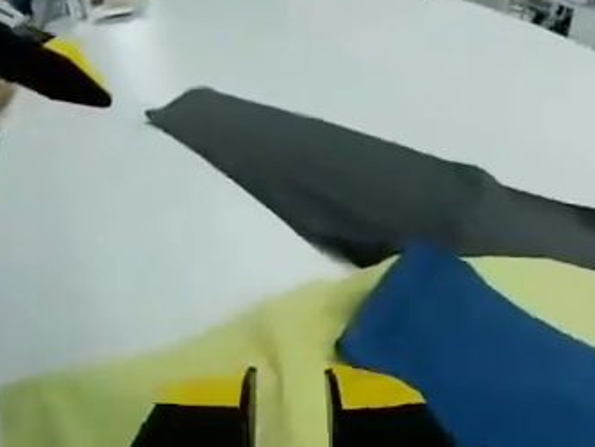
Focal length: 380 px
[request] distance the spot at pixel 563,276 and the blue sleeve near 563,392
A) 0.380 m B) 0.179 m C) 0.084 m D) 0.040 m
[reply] C
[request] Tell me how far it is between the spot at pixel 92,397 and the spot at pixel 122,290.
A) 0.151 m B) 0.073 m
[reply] B
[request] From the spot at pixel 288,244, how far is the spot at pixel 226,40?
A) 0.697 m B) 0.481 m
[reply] B
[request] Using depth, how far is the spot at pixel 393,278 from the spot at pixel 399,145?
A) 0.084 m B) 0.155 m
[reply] B
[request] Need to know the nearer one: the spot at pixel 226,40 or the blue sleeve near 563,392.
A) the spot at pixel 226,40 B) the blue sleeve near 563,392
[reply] B
